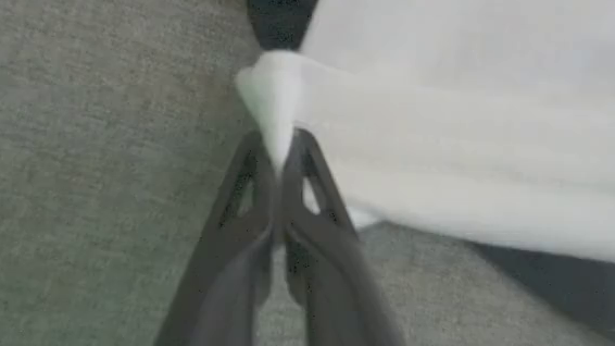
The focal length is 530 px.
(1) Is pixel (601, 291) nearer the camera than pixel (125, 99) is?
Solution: No.
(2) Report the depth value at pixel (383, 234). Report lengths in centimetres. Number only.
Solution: 15.9
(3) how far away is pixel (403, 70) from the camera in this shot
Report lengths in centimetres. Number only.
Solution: 15.3
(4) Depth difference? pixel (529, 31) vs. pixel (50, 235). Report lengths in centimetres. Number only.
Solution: 5.7
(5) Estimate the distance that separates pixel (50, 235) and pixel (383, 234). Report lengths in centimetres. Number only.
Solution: 9.0
